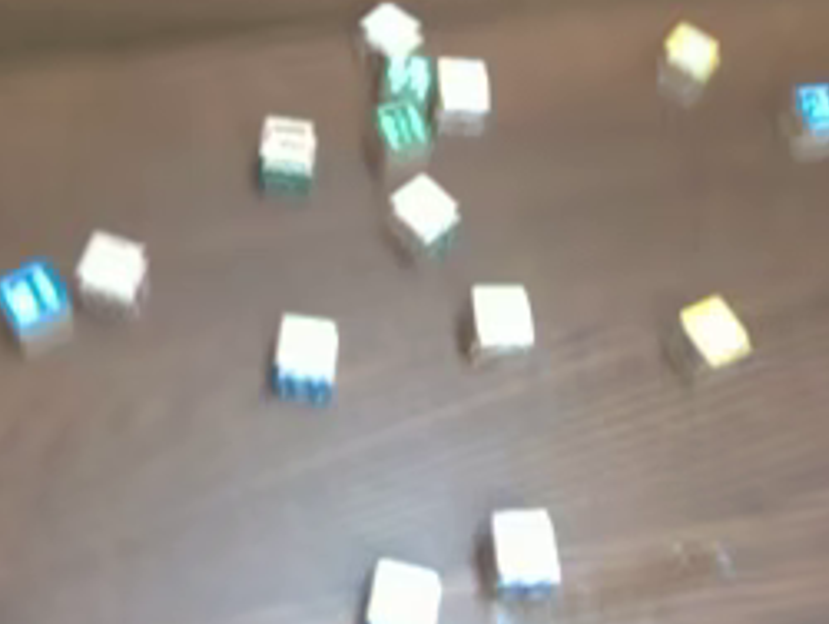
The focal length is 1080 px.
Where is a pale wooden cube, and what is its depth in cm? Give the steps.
Pixel: (525, 546)
Edges: (525, 509), (525, 595)
Size in pixels = 595 - 509 = 86 px
Physical size ~ 4.0 cm
Distance from the camera = focal length * physical size / size in pixels = 1080 * 4.0 / 86 = 50.2 cm
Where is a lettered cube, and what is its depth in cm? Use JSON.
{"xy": [409, 585], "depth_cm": 51.0}
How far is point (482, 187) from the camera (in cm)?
68.6
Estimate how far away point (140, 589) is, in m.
0.53
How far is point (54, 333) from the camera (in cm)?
59.4
